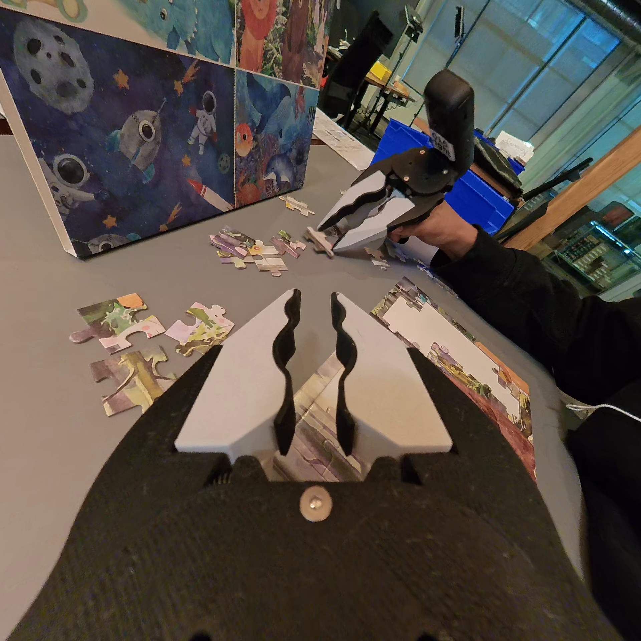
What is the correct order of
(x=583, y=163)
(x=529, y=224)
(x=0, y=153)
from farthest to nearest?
(x=529, y=224)
(x=583, y=163)
(x=0, y=153)

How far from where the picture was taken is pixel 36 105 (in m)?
0.126

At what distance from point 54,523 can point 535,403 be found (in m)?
0.436

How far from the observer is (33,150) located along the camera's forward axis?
13.1 centimetres

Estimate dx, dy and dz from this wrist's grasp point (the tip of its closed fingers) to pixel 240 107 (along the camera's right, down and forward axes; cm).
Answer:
(-6.9, -17.0, 8.0)

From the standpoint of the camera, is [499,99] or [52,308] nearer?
[52,308]

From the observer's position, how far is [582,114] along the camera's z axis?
4483 millimetres

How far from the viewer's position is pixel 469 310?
409 millimetres

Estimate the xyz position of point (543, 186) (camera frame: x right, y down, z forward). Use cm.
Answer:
(145.9, -87.6, 176.3)

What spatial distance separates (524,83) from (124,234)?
7094mm

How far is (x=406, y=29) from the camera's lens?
9.293 ft

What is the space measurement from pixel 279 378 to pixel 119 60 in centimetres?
19.6

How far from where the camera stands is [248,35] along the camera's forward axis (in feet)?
0.683

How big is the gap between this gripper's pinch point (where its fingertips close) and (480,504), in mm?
116

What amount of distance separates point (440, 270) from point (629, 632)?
0.370m

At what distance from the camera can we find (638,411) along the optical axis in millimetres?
270

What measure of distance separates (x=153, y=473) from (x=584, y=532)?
0.360 meters

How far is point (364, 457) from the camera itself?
7.3cm

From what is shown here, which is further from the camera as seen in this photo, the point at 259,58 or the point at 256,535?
the point at 259,58

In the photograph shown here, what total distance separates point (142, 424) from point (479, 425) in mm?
86

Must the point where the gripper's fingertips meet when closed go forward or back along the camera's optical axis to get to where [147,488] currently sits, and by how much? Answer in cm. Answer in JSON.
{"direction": "back", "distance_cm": 9.7}

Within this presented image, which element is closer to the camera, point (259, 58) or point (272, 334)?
point (272, 334)

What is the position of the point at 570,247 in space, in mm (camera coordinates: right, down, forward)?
(4406, -1285, 4736)

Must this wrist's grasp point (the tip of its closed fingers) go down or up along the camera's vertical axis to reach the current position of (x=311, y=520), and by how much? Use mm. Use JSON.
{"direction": "down", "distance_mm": 51}

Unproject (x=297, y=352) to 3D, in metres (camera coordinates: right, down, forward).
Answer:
(-0.018, 0.025, 0.211)

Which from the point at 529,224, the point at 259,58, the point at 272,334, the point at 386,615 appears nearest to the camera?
the point at 386,615

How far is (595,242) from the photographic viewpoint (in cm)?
454.9
